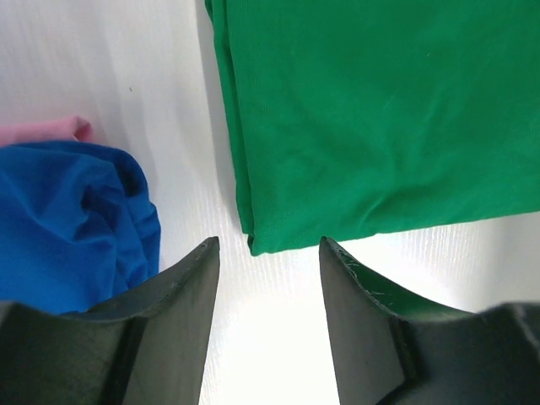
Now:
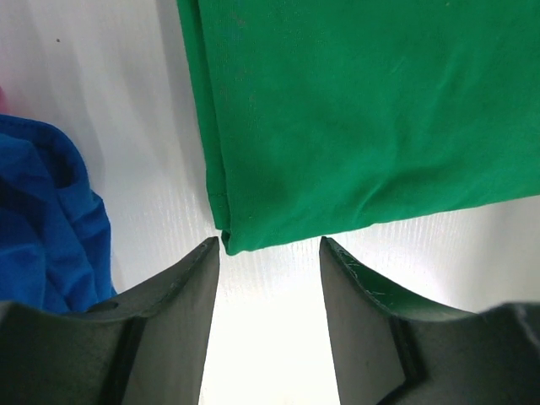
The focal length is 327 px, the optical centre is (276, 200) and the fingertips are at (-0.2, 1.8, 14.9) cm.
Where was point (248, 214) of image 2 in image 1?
[268, 220]
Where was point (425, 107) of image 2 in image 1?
[415, 135]
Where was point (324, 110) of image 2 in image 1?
[329, 139]
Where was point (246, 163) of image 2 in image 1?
[267, 180]
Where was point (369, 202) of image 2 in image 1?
[371, 214]
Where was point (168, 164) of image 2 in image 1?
[206, 181]
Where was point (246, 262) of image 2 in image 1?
[268, 265]
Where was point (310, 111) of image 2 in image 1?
[317, 139]
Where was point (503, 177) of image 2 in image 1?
[493, 194]
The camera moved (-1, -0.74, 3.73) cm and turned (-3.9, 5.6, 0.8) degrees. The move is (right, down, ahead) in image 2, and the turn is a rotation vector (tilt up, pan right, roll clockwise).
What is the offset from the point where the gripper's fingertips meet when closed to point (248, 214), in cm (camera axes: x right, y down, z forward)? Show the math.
Same point in image 1: (268, 220)
Lens distortion: small
Without the rotation = (268, 220) rotated by (3.9, -5.6, -0.8) degrees = (236, 198)
Shift in y = 198 - 214 = -16 px
Pixels from centre = 198 - 200 = -2 px
Depth = (focal length · move down - pixels from centre · move ahead) / shift = (327 · (-0.74) - (-2) · 3.73) / (-16) = (-241.98 - (-7.46)) / (-16) = -234.52 / (-16) = 14.7 cm
Right of the camera = (x - centre x) · depth / focal length = (248 - 276) · 14.7 / 327 = -1.3 cm
Down from the camera = (y - centre y) · depth / focal length = (214 - 200) · 14.7 / 327 = 0.6 cm
Offset = (right, down, depth) - fingertips = (-1.3, 0.6, 14.7) - (-0.2, 1.8, 14.9) = (-1.1, -1.2, -0.2) cm
Between the fingers? maybe
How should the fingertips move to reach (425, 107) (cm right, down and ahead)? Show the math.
Same point in image 1: (415, 135)
Lens distortion: small
Without the rotation = (415, 135) rotated by (3.9, -5.6, -0.8) degrees = (379, 113)
Shift in x = 379 - 425 = -46 px
Pixels from centre = 379 - 276 = 103 px
Depth = (focal length · move right - pixels from centre · move ahead) / shift = (327 · (-1) - 103 · 3.73) / (-46) = (-327 - 384.19) / (-46) = -711.19 / (-46) = 15.5 cm
Right of the camera = (x - centre x) · depth / focal length = (425 - 276) · 15.5 / 327 = 7.1 cm
Down from the camera = (y - centre y) · depth / focal length = (107 - 200) · 15.5 / 327 = -4.4 cm
Offset = (right, down, depth) - fingertips = (7.1, -4.4, 15.5) - (-0.2, 1.8, 14.9) = (7.3, -6.2, 0.6) cm
Between the fingers? no
